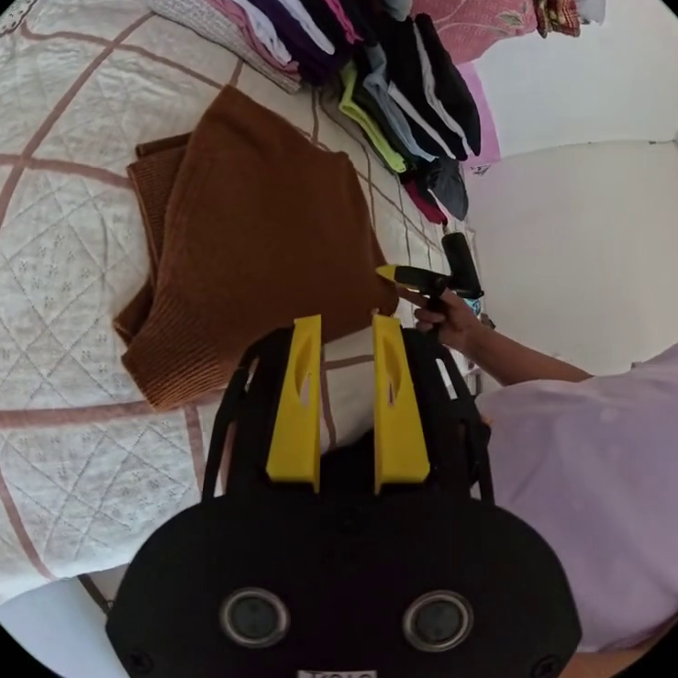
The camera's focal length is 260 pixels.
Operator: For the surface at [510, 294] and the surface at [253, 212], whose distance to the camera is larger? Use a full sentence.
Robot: Of the pair the surface at [510, 294] and the surface at [253, 212], the one farther out is the surface at [510, 294].
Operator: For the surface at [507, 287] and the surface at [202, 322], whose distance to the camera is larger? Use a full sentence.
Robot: Of the pair the surface at [507, 287] and the surface at [202, 322], the one farther out is the surface at [507, 287].
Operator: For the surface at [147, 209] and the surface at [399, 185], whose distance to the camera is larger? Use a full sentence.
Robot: Of the pair the surface at [147, 209] and the surface at [399, 185], the one farther out is the surface at [399, 185].
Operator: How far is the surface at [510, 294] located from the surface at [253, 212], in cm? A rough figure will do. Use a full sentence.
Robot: The segment joining the surface at [510, 294] and the surface at [253, 212] has a length of 238 cm.
